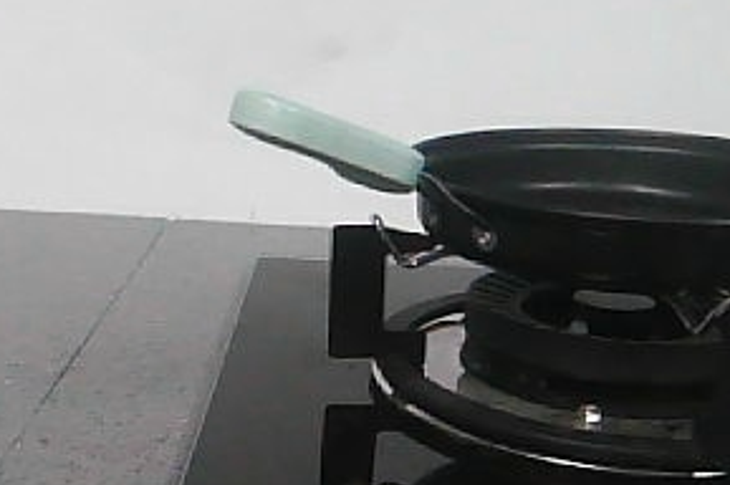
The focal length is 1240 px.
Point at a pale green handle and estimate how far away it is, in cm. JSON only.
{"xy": [365, 155], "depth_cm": 36.8}
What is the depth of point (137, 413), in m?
0.44
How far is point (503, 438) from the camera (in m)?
0.40
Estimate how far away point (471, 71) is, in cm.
69.7
